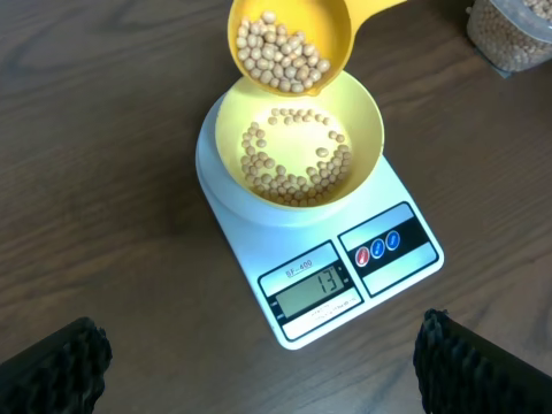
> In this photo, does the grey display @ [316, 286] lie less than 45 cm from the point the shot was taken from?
yes
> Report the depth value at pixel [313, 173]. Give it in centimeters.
about 29.7 cm
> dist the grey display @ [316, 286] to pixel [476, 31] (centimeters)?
about 30.2 cm
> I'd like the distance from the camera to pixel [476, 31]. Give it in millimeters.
about 376 mm
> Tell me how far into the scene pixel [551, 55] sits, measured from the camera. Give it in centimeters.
about 35.3 cm
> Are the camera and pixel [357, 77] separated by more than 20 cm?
yes
